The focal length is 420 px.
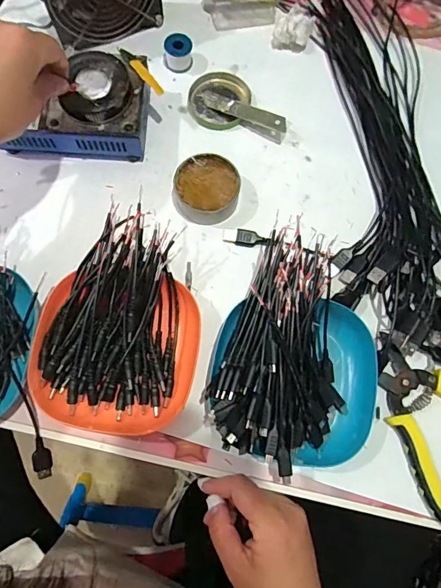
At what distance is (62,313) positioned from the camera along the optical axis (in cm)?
36.7

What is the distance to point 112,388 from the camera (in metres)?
0.36

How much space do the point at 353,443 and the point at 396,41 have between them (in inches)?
17.48

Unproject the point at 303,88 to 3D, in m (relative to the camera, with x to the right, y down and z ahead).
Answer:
(0.092, -0.226, 0.467)

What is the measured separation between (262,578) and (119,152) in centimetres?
39.8

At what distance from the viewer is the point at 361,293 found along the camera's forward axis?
0.40 m

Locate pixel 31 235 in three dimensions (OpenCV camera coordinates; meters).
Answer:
(-0.186, -0.057, 0.416)

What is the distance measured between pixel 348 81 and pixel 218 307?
0.30 m

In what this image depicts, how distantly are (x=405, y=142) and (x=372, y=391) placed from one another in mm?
271

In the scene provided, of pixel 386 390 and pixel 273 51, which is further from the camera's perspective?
pixel 273 51

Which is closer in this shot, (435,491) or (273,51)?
(435,491)

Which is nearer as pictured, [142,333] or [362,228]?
[142,333]

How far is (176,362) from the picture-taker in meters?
0.38

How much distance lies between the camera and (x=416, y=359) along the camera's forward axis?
1.309ft

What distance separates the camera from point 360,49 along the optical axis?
1.586 feet

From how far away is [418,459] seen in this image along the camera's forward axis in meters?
0.36

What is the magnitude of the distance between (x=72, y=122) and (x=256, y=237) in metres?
0.21

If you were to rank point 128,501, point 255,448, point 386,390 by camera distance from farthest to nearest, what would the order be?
1. point 128,501
2. point 386,390
3. point 255,448

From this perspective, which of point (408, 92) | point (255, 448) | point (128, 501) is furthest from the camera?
point (128, 501)

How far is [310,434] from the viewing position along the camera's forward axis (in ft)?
1.18

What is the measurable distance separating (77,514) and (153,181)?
0.62 metres

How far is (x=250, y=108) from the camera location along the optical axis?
452 millimetres

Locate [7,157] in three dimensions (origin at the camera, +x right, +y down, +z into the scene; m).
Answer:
(-0.218, -0.140, 0.434)
